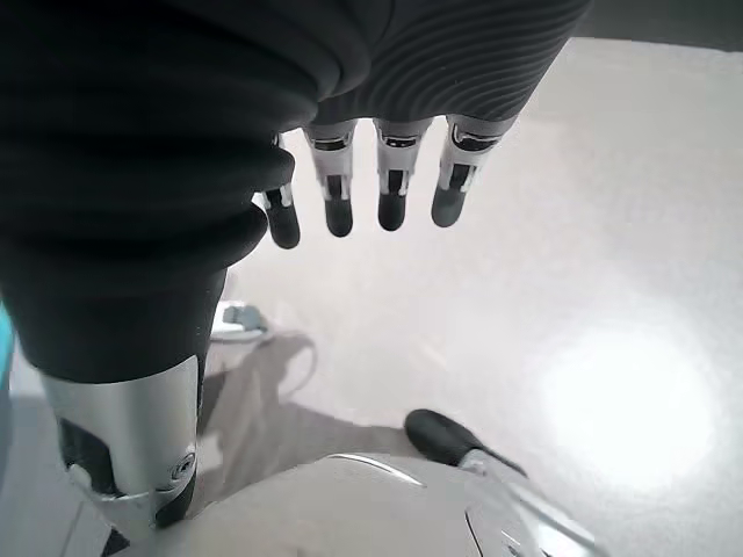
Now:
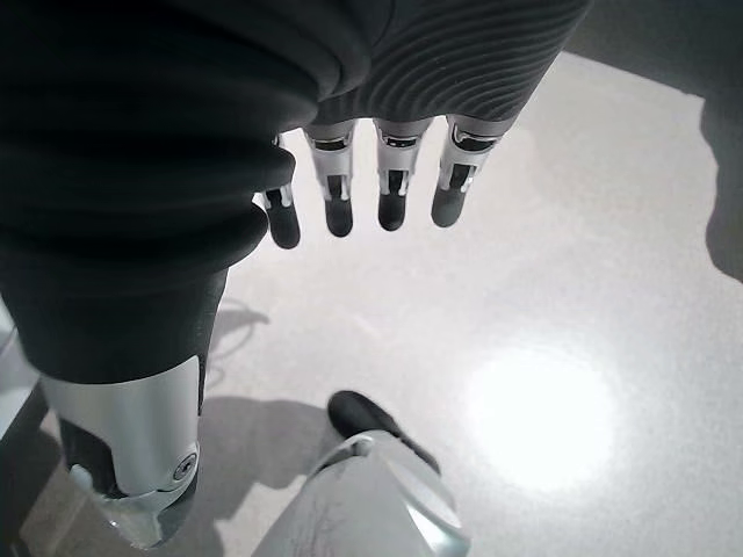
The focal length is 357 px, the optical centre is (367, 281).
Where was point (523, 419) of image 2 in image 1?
[608, 419]
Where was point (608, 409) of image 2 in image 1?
[702, 398]
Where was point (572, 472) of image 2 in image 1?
[672, 470]
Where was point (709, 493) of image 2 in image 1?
out of view
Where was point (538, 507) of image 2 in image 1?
[639, 510]
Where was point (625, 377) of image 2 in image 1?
[714, 362]
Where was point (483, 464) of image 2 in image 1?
[572, 470]
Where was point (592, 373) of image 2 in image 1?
[677, 362]
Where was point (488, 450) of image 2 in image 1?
[575, 455]
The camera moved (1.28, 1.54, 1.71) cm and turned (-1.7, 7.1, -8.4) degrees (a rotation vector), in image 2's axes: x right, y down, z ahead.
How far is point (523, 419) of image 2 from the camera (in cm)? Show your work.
In image 1: (608, 419)
Lens distortion: small
Corrected for the turn = (608, 419) rotated by (1.7, -7.1, 8.4) degrees = (527, 426)
Shift in y = 426 - 419 = 7 px, too small to triangulate
Estimated depth ≈ 45.2 cm
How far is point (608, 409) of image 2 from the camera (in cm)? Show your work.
In image 1: (702, 398)
Lens distortion: small
Corrected for the turn = (702, 398) rotated by (1.7, -7.1, 8.4) degrees = (607, 416)
Shift in y = 416 - 409 = 7 px, too small to triangulate
Estimated depth ≈ 45.3 cm
